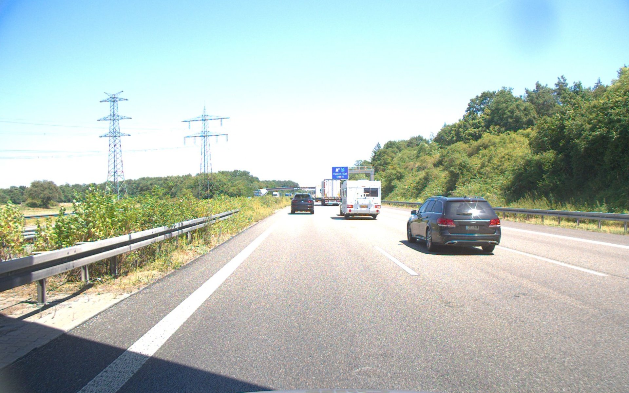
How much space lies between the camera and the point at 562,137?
3982 centimetres

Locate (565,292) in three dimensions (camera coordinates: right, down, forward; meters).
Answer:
(3.90, 1.51, 8.40)

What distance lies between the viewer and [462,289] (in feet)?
28.4

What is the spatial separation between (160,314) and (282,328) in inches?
71.7

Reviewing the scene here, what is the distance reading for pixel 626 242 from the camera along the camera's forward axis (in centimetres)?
1701

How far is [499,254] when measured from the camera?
539 inches

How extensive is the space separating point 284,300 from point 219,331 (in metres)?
1.94

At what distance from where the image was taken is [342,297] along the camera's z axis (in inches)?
314

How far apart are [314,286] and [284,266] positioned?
2.59m

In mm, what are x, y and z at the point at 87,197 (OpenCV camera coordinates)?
(-3924, 62, 8931)

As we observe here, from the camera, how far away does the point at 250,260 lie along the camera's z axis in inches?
496

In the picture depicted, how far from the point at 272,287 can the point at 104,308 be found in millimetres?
2750

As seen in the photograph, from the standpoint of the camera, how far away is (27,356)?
16.4 feet

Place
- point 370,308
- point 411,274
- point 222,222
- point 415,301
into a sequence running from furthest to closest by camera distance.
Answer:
point 222,222 → point 411,274 → point 415,301 → point 370,308

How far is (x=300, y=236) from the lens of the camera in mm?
19977

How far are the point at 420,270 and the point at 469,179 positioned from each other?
2031 inches

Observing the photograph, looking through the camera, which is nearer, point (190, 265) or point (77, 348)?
point (77, 348)

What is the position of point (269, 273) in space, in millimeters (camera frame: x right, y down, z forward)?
(-986, 1516, 10486)

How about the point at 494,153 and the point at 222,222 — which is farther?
the point at 494,153

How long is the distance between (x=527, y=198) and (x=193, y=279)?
3361 centimetres

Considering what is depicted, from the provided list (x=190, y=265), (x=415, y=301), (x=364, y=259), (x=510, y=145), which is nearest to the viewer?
(x=415, y=301)

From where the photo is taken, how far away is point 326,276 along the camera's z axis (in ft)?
33.4

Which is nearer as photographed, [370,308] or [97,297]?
[370,308]
